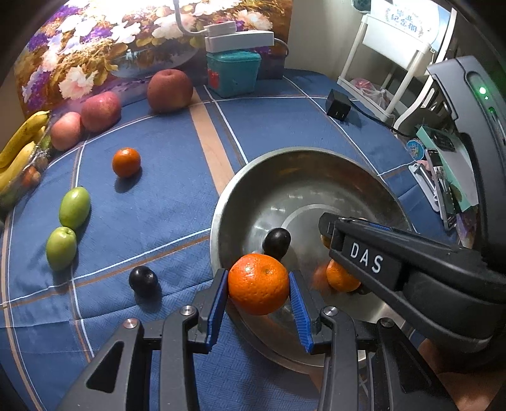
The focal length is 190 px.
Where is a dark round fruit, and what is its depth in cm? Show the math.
Location: (276, 242)
Opposite edges: (265, 236), (288, 248)
Size in the image = sqrt((288 - 265)^2 + (248 - 236)^2) = 26 px
Actual size: about 2.2 cm
Distance from the camera = focal length * actual size / size in the image = 190 * 2.2 / 26 = 16.1 cm
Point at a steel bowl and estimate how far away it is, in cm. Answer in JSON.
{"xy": [285, 189], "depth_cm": 21.0}
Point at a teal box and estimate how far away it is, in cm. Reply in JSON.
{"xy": [232, 71], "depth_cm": 24.3}
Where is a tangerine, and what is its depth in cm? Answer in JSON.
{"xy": [259, 283], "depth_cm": 10.0}
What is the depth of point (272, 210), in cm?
20.0
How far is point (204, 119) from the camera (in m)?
0.25
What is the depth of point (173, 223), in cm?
17.7
